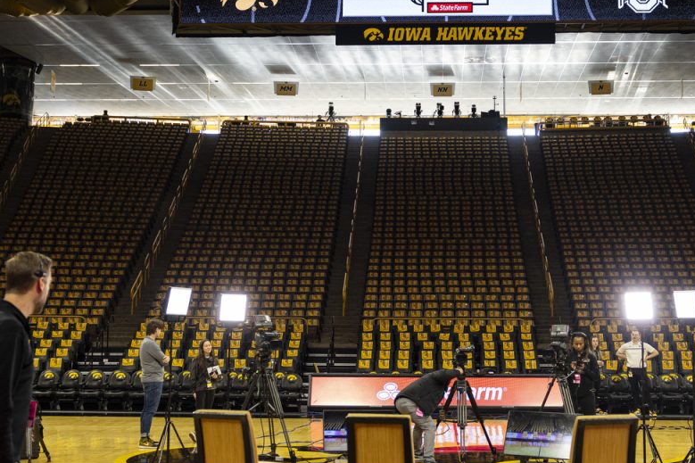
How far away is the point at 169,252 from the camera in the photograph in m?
18.5

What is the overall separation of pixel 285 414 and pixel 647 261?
899cm

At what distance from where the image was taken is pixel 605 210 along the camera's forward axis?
1848 cm

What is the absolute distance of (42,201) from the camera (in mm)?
19849

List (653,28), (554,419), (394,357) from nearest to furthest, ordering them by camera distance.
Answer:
(554,419), (653,28), (394,357)

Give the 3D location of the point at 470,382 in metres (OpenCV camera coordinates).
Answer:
(1.76, 2.16, 10.20)

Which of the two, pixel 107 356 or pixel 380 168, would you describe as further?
pixel 380 168

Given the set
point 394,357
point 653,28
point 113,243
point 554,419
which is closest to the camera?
point 554,419

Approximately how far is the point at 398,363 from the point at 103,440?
5.56m

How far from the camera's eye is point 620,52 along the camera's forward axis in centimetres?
1910

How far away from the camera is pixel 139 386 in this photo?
13.4 metres

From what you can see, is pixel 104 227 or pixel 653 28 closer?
pixel 653 28

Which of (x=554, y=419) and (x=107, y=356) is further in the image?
(x=107, y=356)

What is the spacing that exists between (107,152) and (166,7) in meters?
5.94

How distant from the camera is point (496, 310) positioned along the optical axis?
15.0 m

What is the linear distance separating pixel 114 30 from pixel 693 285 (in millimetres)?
15319

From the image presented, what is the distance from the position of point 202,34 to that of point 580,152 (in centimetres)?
1467

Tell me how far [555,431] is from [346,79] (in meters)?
16.5

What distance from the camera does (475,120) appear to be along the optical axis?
77.1ft

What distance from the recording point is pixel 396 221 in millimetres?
18887

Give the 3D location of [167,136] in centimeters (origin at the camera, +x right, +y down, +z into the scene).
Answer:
(-557, -292, 2364)

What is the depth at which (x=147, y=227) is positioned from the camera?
19.1 meters

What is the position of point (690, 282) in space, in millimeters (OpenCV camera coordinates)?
(7518, 1103, 15310)
